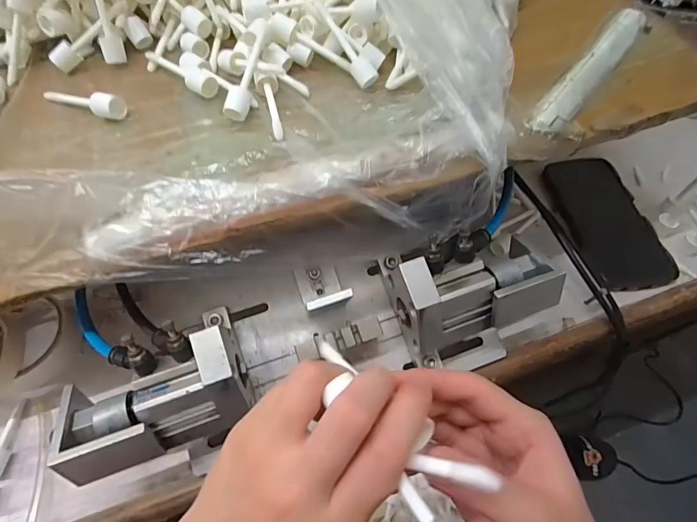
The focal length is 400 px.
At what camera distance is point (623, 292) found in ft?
1.308

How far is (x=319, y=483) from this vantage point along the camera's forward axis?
153 millimetres

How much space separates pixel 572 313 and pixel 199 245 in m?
0.350

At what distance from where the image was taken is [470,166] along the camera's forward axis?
26.6 cm

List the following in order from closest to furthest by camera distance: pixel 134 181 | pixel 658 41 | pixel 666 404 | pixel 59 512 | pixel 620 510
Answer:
pixel 134 181 → pixel 59 512 → pixel 658 41 → pixel 620 510 → pixel 666 404

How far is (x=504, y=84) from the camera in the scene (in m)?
0.266

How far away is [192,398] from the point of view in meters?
0.267

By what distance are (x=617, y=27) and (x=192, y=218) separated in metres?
0.374

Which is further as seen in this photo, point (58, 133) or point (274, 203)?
point (58, 133)

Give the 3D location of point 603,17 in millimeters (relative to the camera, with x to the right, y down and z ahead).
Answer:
(234, -224, 371)

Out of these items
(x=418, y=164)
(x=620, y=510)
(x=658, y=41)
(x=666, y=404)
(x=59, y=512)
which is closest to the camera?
(x=418, y=164)

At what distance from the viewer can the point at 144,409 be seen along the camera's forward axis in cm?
26.0

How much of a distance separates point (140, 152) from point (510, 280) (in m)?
0.308

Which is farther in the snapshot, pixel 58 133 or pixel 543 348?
pixel 543 348

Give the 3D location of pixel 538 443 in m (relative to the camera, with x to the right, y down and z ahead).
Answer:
(0.093, 0.090, 0.197)

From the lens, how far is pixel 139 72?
0.357 metres

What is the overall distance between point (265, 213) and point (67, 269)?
0.127m

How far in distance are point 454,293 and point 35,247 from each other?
27.6 cm

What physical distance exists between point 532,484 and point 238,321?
0.243 m

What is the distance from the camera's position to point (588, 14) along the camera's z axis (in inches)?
14.72

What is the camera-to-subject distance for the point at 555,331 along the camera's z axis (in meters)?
0.388

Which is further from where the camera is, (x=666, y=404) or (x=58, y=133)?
(x=666, y=404)

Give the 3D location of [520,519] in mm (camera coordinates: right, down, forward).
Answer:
(73, 110, 170)
